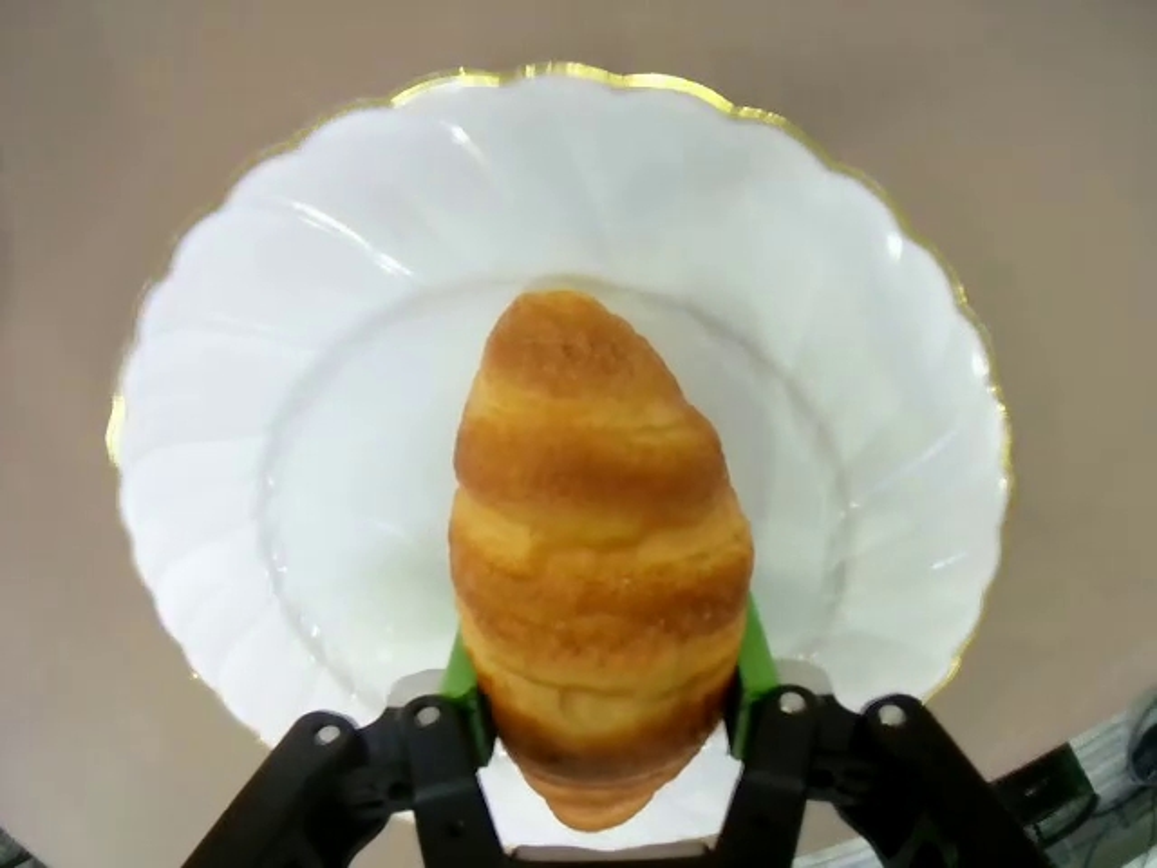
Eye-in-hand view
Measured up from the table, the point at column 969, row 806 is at 85 millimeters.
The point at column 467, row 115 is 15 millimeters above the table.
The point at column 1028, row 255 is 0 millimeters above the table.
